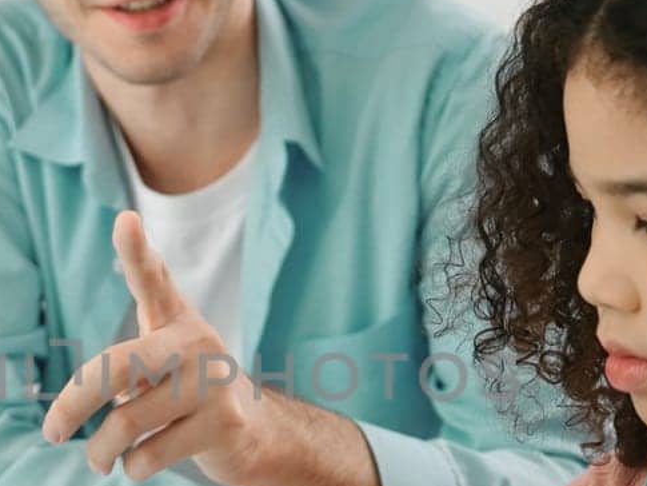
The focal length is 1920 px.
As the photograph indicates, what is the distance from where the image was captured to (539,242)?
1.13 metres

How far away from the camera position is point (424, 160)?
1667 mm

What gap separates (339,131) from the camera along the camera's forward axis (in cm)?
168

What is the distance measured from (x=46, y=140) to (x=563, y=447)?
520 millimetres

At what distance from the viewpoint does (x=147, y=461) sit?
114cm

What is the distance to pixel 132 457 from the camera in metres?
1.14

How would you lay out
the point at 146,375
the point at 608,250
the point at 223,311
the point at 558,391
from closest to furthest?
1. the point at 608,250
2. the point at 146,375
3. the point at 558,391
4. the point at 223,311

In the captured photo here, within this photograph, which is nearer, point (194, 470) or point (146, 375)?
point (146, 375)

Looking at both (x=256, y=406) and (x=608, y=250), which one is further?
(x=256, y=406)

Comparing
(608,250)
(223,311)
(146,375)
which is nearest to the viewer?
(608,250)

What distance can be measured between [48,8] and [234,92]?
0.19 metres

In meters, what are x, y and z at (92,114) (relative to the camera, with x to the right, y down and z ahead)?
(-0.20, -0.11, 1.68)

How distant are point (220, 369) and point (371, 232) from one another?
1.70 ft

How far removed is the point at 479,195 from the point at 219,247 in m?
0.55

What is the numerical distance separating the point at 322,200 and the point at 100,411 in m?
0.27

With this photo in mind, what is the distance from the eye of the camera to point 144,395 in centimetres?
112

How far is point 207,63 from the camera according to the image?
1.70 metres

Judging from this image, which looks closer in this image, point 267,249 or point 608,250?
point 608,250

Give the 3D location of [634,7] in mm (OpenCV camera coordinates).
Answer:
(144, -109, 915)

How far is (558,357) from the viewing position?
3.74ft

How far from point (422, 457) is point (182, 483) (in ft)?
0.57

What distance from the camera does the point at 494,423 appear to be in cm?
152

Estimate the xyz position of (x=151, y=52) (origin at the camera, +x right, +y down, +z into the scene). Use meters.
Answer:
(-0.14, -0.16, 1.59)
